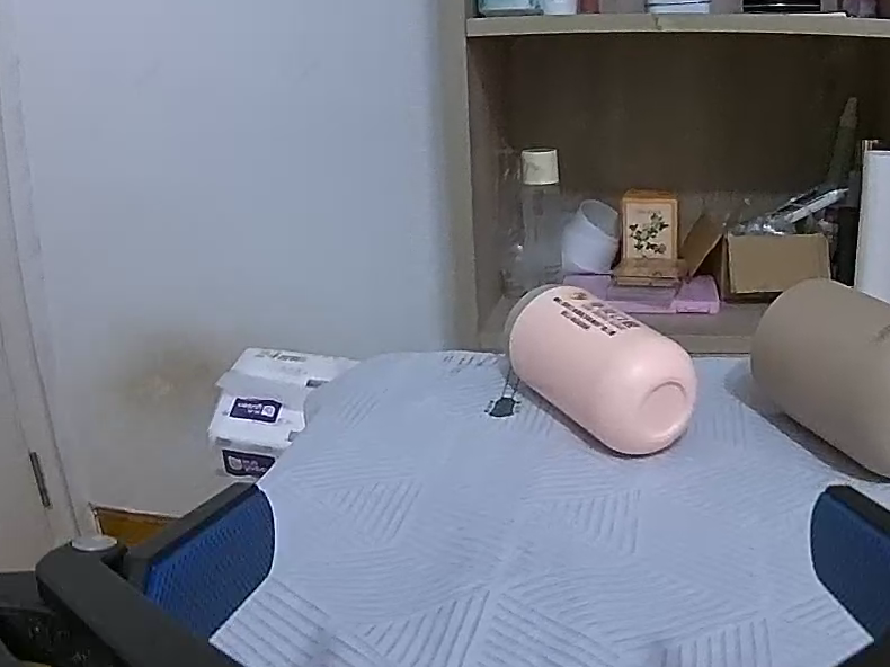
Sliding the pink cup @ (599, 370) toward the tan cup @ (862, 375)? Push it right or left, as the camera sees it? right
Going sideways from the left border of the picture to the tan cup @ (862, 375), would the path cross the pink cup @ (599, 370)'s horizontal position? yes
